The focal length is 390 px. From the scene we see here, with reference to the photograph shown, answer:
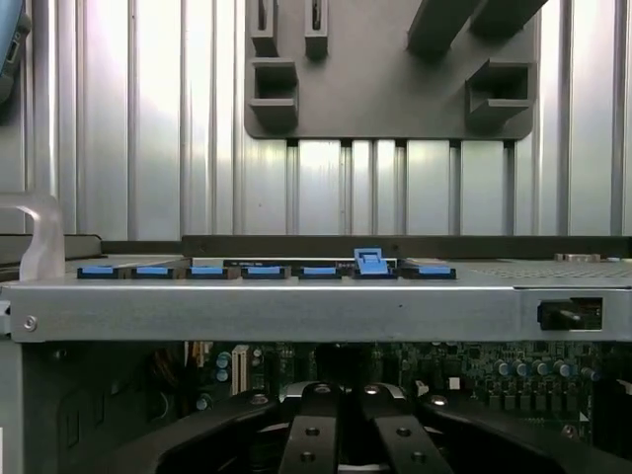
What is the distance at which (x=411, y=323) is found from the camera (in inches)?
4.59

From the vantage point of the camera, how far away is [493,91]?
0.27 meters

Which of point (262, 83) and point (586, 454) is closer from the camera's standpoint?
point (586, 454)

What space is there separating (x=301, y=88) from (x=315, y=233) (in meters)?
0.11

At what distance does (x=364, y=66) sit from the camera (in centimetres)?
28.1

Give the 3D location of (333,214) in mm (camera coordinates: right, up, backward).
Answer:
(14, 20, -288)

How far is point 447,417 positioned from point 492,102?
211mm

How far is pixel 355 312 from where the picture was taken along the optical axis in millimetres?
117

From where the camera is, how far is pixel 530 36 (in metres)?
0.28

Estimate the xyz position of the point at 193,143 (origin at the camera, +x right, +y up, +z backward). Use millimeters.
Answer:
(-91, 73, -289)

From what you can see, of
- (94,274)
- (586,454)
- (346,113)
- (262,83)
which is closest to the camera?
(586,454)

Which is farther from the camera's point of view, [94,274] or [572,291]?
[94,274]

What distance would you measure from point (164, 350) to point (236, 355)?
57 millimetres

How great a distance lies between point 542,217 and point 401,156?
113 mm

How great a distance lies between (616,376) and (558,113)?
190 millimetres

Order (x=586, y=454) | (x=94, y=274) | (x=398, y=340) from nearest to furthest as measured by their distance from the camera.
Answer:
(x=586, y=454) < (x=398, y=340) < (x=94, y=274)

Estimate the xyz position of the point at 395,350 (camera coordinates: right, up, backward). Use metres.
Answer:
(0.055, -0.074, -0.267)

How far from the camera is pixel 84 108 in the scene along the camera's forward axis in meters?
0.29

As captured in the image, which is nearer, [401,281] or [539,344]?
[401,281]

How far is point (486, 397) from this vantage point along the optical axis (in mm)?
264

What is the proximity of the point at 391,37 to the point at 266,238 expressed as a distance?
172 mm

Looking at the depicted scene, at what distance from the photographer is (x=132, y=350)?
7.77 inches

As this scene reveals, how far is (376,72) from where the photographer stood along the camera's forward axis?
281 mm
